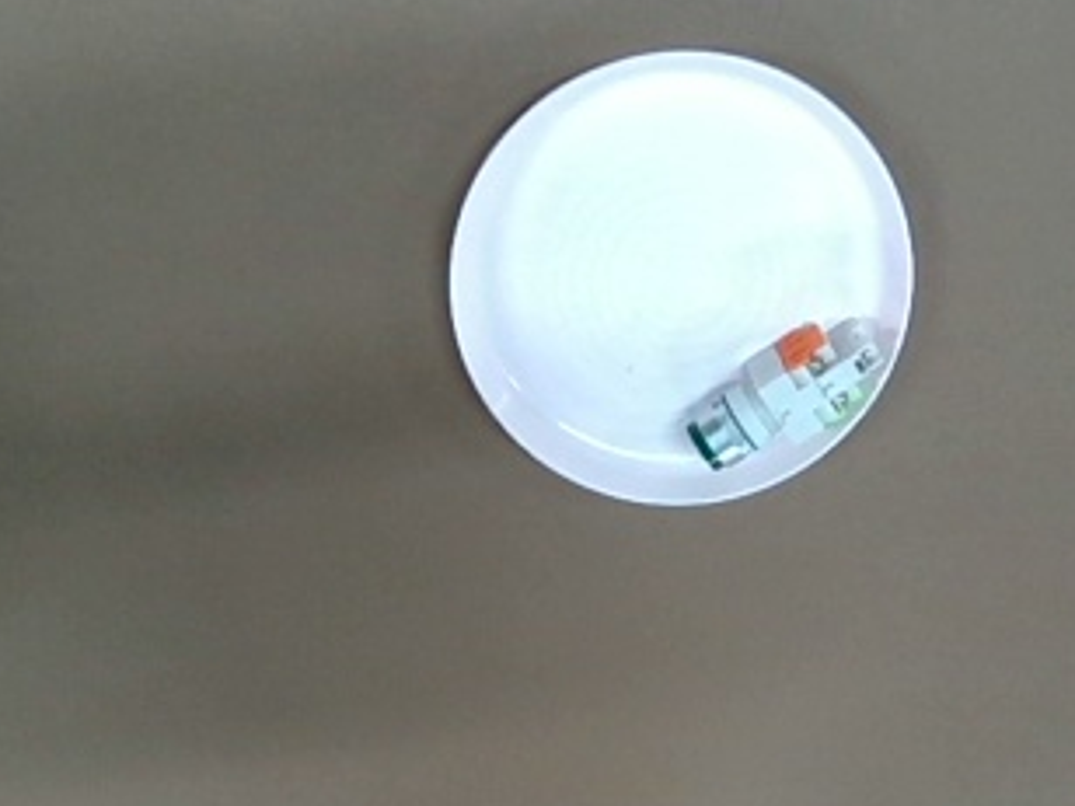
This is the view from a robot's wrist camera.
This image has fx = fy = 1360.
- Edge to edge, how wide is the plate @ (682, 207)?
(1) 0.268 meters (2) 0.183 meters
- (2)
